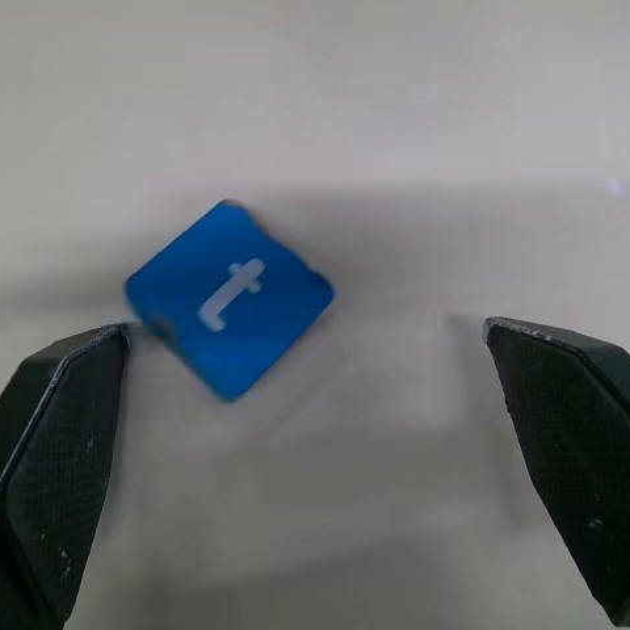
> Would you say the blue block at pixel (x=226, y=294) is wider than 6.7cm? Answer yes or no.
No.
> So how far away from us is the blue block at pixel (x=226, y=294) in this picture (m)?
0.10m.
